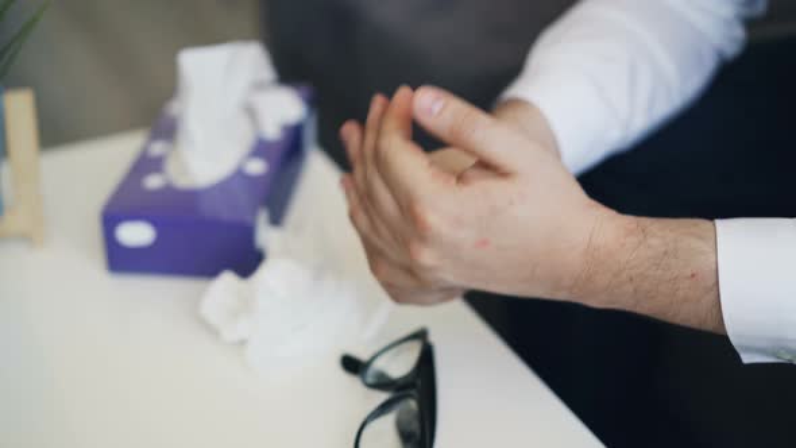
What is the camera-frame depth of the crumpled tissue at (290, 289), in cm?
64.5
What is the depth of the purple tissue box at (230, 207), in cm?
72.6
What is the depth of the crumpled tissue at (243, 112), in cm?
79.7
